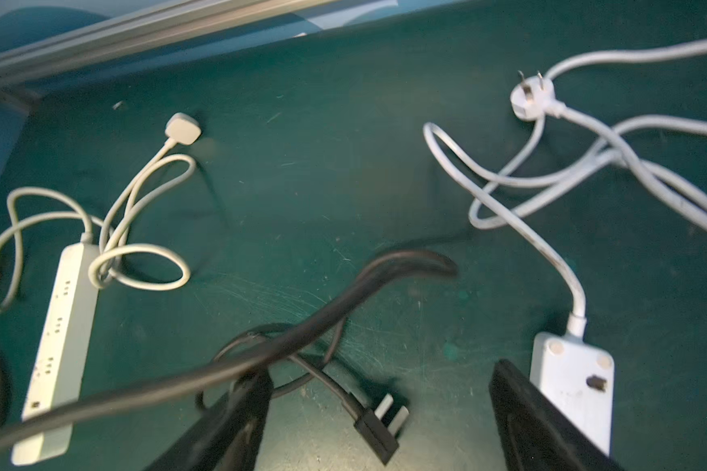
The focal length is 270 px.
(1) To come at the long white power strip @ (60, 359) from its side facing away from the gripper, should you approach it from its left or right, in the camera's view?
Solution: Left
(2) To make 'the long white power strip is ___ the camera than the plug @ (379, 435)' true, which would you put in the blank, closer to or farther from?
Solution: Farther from
(3) Using clock directions with 12 straight ahead, is the long white power strip nearer 3 o'clock or 9 o'clock for someone in front of the camera facing it?
Solution: 3 o'clock
(4) Does `assert z(the long white power strip) >= z(the plug)` pass, with z the distance along the camera's optical axis?
Solution: Yes
